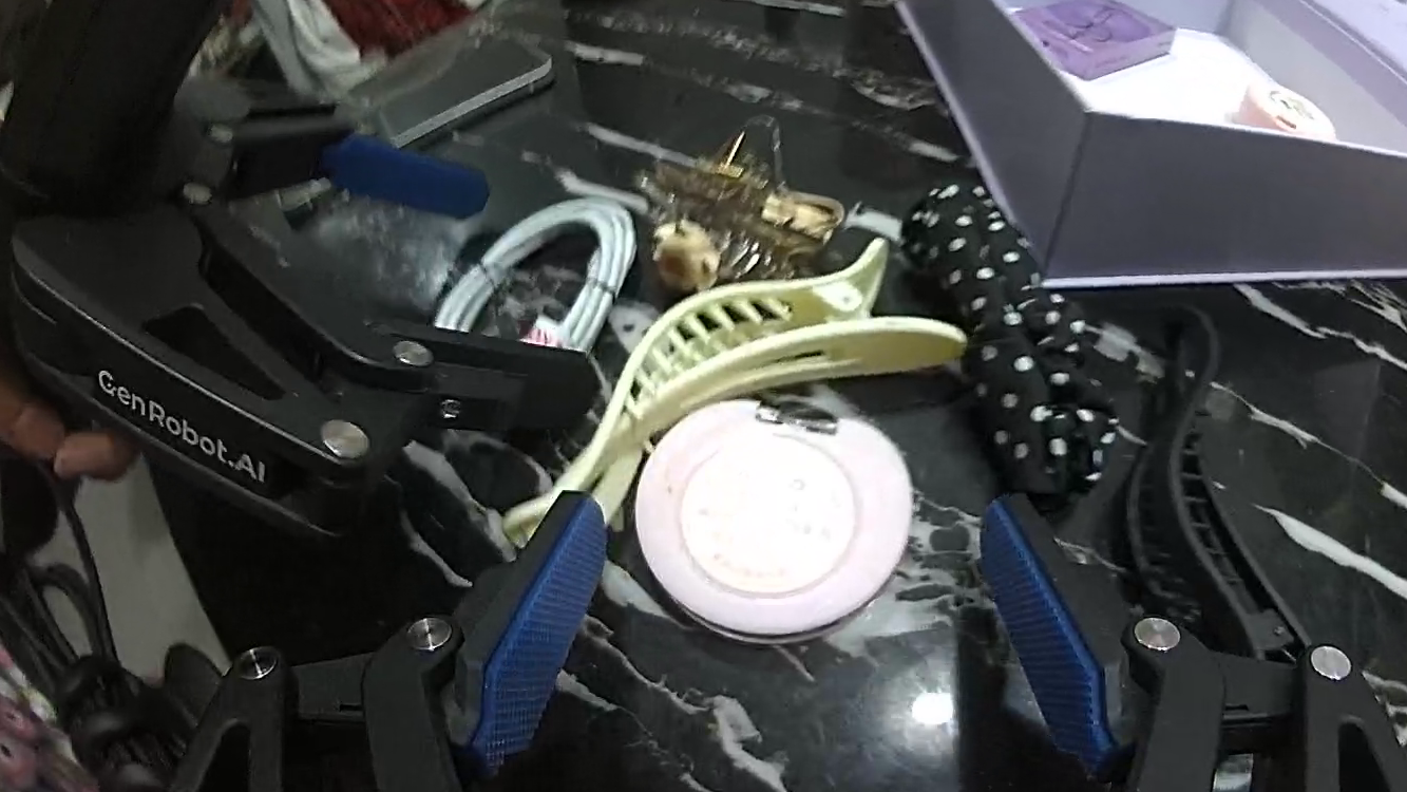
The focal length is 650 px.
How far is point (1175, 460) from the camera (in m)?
0.114
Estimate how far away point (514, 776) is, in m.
0.095
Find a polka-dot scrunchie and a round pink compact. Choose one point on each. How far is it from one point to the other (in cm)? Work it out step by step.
Polka-dot scrunchie: at (1044, 425), depth ~ 12.4 cm
Round pink compact: at (774, 520), depth ~ 12.2 cm
Gap in the image plane ~ 5.7 cm
Depth gap = 12.4 - 12.2 = 0.2 cm
Distance = sqrt(gap in the image plane**2 + depth gap**2) = sqrt(5.7**2 + 0.2**2) = 5.7 cm
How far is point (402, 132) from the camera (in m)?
0.242
